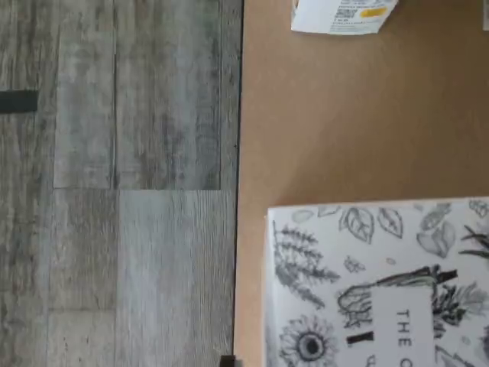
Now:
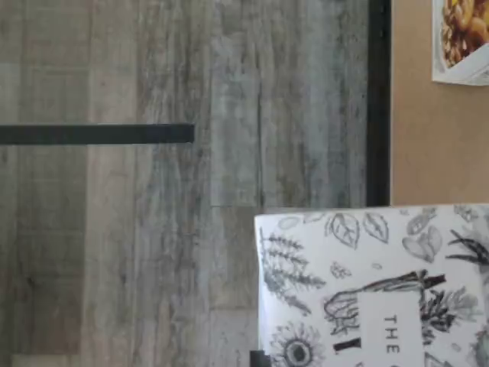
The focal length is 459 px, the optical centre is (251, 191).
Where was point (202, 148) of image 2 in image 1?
[46, 119]
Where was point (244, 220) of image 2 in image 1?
[93, 205]
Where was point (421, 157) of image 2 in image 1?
[275, 122]
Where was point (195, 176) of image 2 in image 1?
[37, 151]
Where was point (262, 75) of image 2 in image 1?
[120, 33]
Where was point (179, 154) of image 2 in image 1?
[19, 127]
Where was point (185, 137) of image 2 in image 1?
[27, 106]
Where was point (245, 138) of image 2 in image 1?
[98, 106]
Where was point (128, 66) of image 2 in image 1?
out of view
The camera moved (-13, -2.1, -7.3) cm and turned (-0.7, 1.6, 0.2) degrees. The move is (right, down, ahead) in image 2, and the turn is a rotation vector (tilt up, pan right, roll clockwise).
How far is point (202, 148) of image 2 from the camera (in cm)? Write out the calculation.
Same point in image 1: (46, 119)
Lens distortion: small
Corrected for the turn = (46, 119) rotated by (0.7, -1.6, -0.2) degrees = (30, 113)
Parallax in x = 30 - 202 = -172 px
Pixels from centre = 30 - 251 = -221 px
Depth = (focal length × move right - pixels from centre × move ahead) / parallax = (459 × (-13) - (-221) × (-7.3)) / (-172) = (-5967 - 1613.3) / (-172) = -7580.3 / (-172) = 44.1 cm
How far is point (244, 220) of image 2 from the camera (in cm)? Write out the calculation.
Same point in image 1: (93, 205)
Lens distortion: small
Corrected for the turn = (93, 205) rotated by (0.7, -1.6, -0.2) degrees = (79, 200)
Parallax in x = 79 - 244 = -165 px
Pixels from centre = 79 - 251 = -172 px
Depth = (focal length × move right - pixels from centre × move ahead) / parallax = (459 × (-13) - (-172) × (-7.3)) / (-165) = (-5967 - 1255.6) / (-165) = -7222.6 / (-165) = 43.8 cm
